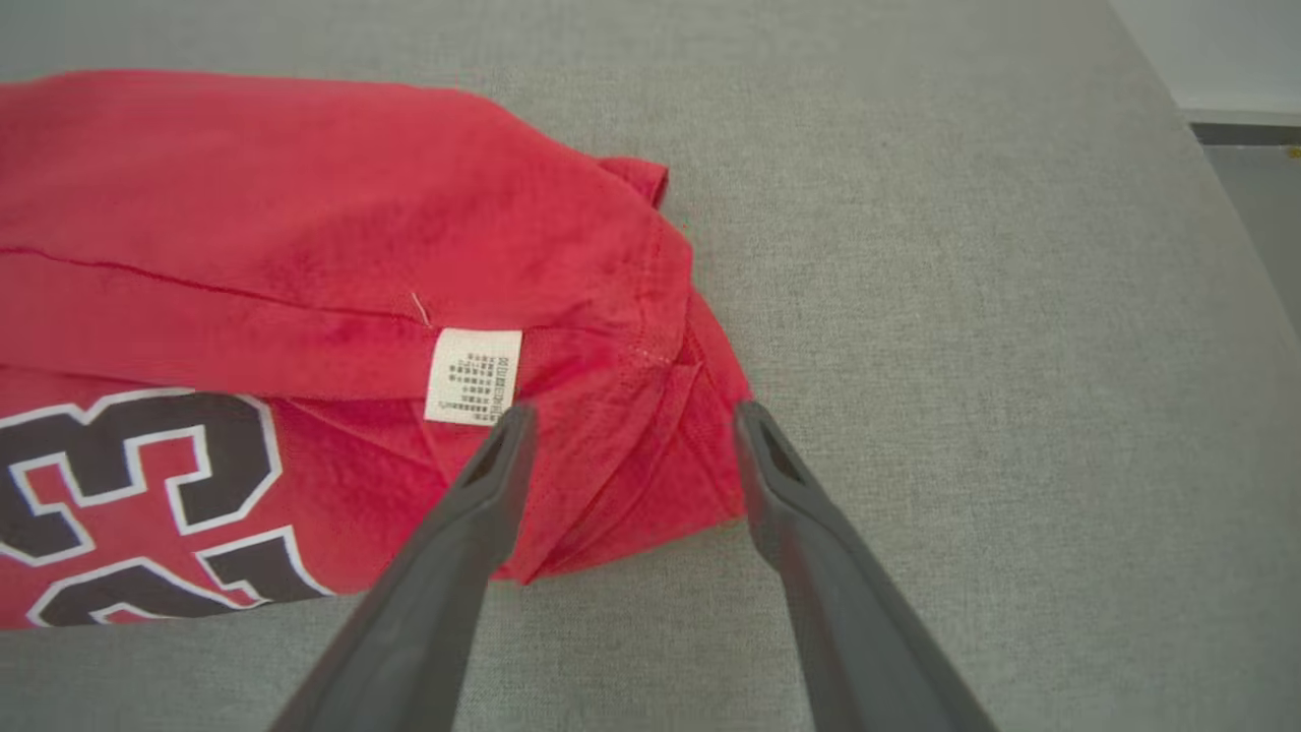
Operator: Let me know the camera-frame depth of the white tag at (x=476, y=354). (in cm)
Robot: 16.0 centimetres
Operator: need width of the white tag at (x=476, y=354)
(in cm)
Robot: 2.7 centimetres
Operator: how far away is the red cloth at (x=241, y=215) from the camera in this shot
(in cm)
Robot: 15.9 centimetres
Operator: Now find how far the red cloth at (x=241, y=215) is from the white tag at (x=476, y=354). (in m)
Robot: 0.092 metres
